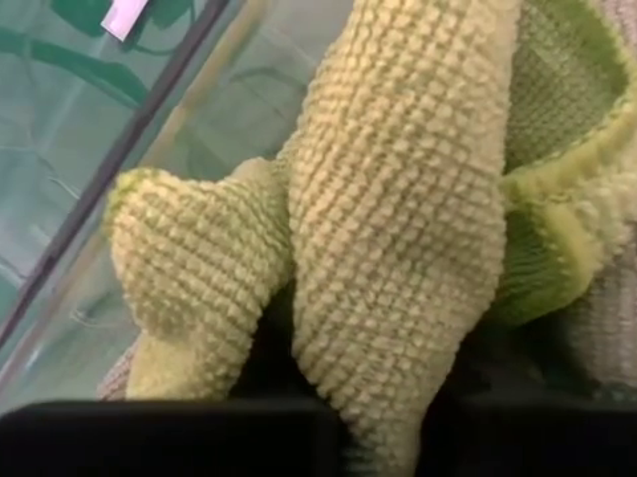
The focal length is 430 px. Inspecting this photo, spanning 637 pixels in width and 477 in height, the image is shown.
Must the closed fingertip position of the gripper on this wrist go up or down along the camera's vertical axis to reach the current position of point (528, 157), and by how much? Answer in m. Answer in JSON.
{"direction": "up", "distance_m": 0.032}

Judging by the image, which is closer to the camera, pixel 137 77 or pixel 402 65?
pixel 402 65

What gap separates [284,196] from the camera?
0.217 feet

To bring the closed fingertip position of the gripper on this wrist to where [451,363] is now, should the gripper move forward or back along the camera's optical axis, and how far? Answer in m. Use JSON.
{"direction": "back", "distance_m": 0.045}

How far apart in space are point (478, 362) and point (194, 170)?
0.107 metres

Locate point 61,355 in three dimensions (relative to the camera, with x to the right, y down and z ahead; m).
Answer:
(-0.095, 0.044, 0.162)

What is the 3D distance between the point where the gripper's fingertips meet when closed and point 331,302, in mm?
52

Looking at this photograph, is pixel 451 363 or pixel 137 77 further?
pixel 137 77

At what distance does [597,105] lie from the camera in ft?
0.215

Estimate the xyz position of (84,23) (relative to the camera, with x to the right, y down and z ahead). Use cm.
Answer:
(-7.5, -6.9, 14.0)

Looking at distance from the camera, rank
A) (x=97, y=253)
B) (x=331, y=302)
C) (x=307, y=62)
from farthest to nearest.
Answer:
(x=97, y=253), (x=307, y=62), (x=331, y=302)

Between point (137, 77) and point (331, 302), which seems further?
point (137, 77)

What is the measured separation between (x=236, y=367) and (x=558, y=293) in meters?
0.050

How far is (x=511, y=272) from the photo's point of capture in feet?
0.220

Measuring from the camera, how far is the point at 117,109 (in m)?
0.142

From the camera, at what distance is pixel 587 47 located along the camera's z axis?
6.5 cm

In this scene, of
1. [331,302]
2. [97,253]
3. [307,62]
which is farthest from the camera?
[97,253]

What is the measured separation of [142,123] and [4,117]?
0.052 meters

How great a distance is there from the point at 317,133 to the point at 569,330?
5.2cm

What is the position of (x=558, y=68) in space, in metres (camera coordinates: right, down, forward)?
(0.038, -0.027, 0.066)

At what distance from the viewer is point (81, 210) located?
0.493 feet

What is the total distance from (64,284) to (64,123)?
5.6 centimetres

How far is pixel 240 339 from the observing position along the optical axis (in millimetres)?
61

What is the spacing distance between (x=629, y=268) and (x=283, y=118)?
9.8 cm

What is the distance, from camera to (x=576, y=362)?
0.068m

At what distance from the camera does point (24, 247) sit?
15.7 cm

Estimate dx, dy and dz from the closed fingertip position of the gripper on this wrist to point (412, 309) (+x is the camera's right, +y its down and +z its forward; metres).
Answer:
(-0.001, -0.009, -0.050)
